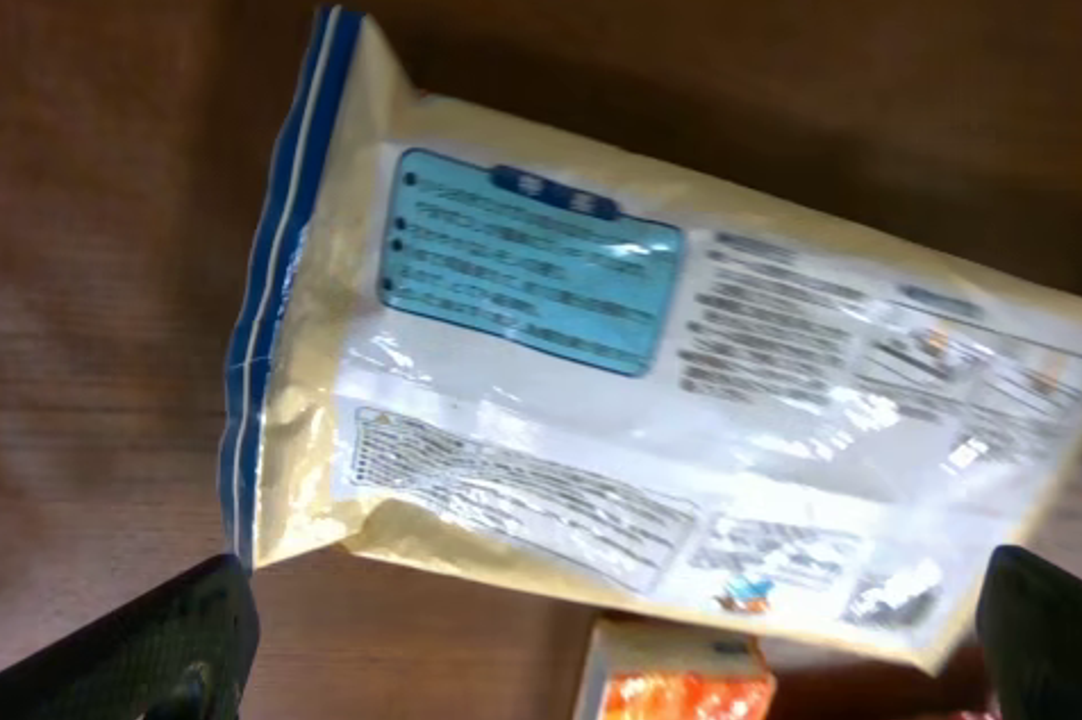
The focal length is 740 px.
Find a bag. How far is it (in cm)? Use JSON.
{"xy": [617, 389], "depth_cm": 16.3}
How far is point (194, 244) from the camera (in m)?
0.174
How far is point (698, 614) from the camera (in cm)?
20.4
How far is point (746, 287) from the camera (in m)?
0.158
